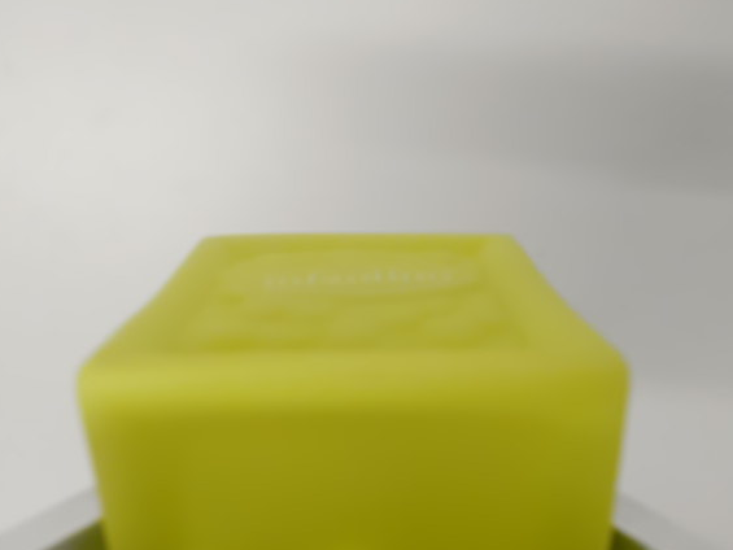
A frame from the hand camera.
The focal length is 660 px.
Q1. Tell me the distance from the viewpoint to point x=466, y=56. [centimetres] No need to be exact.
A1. roughly 34 centimetres

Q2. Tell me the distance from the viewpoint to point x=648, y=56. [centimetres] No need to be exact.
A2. roughly 34 centimetres

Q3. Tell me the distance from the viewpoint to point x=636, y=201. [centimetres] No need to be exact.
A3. roughly 37 centimetres

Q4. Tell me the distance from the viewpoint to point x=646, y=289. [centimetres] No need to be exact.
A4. roughly 38 centimetres

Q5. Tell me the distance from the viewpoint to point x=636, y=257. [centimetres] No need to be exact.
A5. roughly 38 centimetres

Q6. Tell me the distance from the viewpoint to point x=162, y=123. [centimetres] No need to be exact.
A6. roughly 36 centimetres

